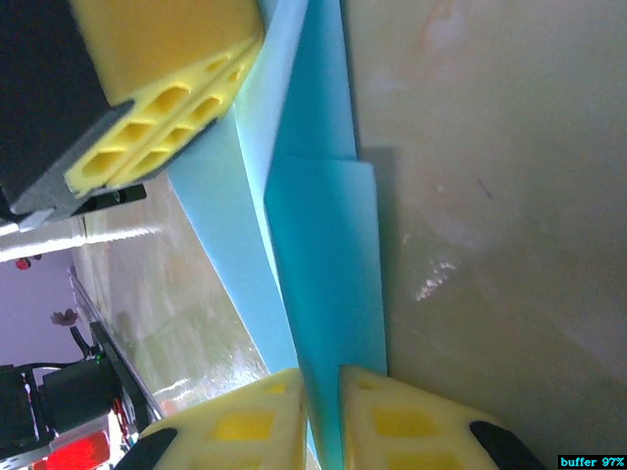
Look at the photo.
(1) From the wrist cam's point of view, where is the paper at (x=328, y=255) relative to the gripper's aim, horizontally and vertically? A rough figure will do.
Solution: Right 1 mm / up 31 mm
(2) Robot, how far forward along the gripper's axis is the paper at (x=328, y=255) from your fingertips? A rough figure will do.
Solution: Approximately 10 mm
